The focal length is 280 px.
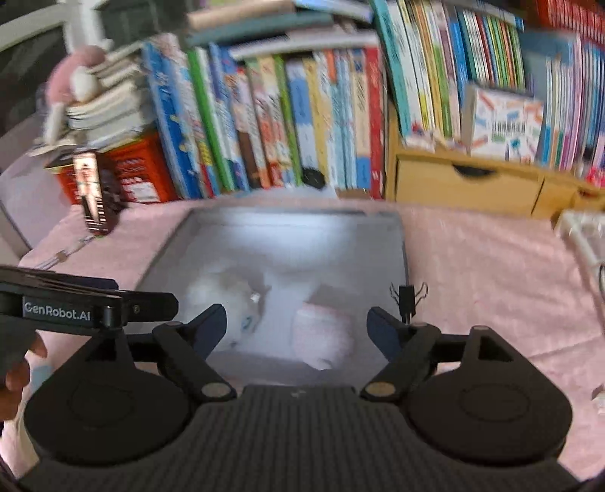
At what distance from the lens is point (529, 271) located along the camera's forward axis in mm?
269

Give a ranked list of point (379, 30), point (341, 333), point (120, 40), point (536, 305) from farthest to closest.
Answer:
point (120, 40) → point (379, 30) → point (536, 305) → point (341, 333)

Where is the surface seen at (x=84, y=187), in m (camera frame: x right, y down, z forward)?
(-0.405, -0.104, 0.409)

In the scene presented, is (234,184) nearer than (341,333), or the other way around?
(341,333)

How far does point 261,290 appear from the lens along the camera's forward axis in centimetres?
30.8

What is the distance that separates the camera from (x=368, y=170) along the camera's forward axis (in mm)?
419

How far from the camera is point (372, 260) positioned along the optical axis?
31.9 centimetres

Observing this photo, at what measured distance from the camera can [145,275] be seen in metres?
0.30

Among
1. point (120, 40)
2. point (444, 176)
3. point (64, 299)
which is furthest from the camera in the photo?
point (120, 40)

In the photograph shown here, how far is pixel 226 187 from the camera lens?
0.48 meters

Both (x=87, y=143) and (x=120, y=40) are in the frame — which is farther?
(x=120, y=40)

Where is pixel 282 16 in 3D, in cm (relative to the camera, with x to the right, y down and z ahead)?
(-2.2, -29.7, 28.2)

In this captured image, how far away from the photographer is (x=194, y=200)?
0.46m

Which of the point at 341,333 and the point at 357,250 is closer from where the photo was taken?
the point at 341,333

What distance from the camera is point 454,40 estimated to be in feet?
0.89

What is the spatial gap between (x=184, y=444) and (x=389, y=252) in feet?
1.03

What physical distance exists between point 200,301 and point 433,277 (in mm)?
251

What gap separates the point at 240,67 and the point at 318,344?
0.36 m

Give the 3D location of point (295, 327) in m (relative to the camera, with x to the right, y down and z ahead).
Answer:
(-0.003, 0.070, 0.225)

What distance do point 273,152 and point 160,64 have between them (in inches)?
9.19

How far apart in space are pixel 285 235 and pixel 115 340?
0.990ft

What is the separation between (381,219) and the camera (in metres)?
0.34

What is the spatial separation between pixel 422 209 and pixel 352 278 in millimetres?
163
